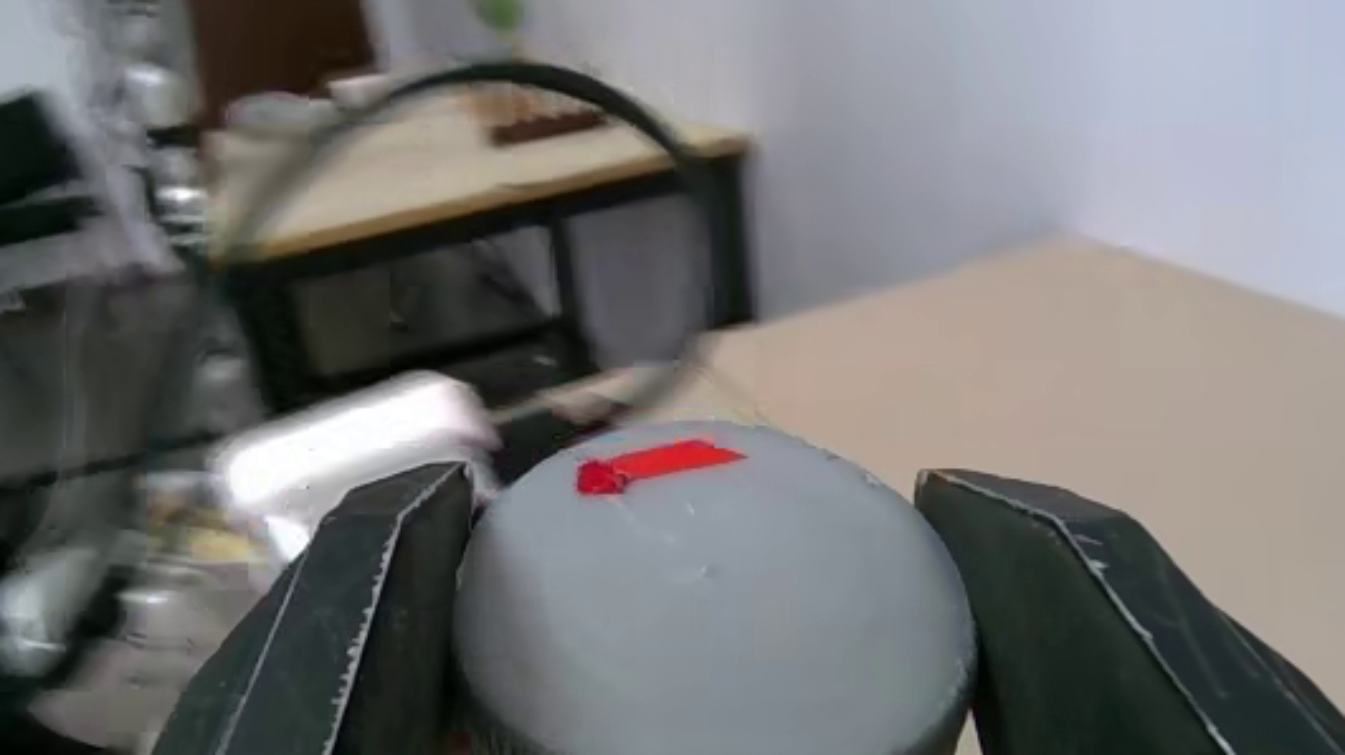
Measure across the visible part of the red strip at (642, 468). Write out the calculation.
True size ≈ 1.6 cm
Opposite edges: (579, 481), (728, 451)
Size in pixels = √((728 − 579)² + (481 − 451)²) = 152 px
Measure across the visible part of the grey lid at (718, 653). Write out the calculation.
True size ≈ 4.2 cm
Opposite edges: (458, 616), (969, 689)
Size in pixels = √((969 − 458)² + (689 − 616)²) = 516 px
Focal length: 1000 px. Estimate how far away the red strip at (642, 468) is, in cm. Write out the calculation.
Distance from the camera = focal length × true size ÷ size in pixels = 1000 × 1.6 ÷ 152 = 10.5 cm
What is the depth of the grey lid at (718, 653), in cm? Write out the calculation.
Distance from the camera = focal length × true size ÷ size in pixels = 1000 × 4.2 ÷ 516 = 8.1 cm
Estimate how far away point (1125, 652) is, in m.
0.07
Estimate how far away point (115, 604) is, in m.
0.26
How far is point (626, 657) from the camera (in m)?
0.08
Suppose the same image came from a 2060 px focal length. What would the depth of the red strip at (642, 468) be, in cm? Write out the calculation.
Distance from the camera = focal length × true size ÷ size in pixels = 2060 × 1.6 ÷ 152 = 21.7 cm
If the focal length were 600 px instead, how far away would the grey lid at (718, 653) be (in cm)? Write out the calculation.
Distance from the camera = focal length × true size ÷ size in pixels = 600 × 4.2 ÷ 516 = 4.9 cm
